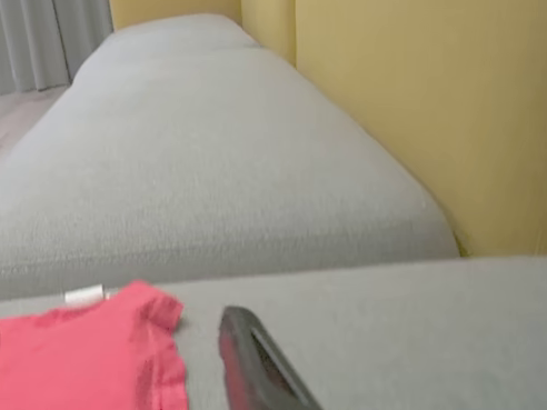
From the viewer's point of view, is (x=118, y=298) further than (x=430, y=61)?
No

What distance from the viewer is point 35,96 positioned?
3.129 meters

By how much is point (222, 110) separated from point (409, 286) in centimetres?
53.4

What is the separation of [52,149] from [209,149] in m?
0.237

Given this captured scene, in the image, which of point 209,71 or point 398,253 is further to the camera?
point 209,71

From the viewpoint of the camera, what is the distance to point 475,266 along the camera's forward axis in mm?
426

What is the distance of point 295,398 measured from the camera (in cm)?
8.7

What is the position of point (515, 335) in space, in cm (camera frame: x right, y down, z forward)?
(12.2, 7.0, 32.7)

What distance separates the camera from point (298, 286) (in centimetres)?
38.4

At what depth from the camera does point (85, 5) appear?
3.287 m

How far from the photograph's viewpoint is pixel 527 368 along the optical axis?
0.298 m

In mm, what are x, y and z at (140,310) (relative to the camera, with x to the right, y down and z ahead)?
(-74, 60, 308)

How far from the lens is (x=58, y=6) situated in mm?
3260

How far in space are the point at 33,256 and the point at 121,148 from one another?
0.242 m

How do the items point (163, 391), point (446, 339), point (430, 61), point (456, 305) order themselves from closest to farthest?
point (163, 391)
point (446, 339)
point (456, 305)
point (430, 61)

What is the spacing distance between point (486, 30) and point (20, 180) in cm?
50.3

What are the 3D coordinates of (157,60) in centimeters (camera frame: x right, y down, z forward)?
(-27.3, -34.5, 133.4)

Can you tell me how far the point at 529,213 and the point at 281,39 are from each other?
3.774 feet

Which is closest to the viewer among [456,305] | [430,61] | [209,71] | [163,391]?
[163,391]

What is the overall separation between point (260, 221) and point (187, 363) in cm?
26.4

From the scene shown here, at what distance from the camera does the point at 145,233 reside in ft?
1.724

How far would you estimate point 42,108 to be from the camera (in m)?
2.807

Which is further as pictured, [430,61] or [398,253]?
[430,61]
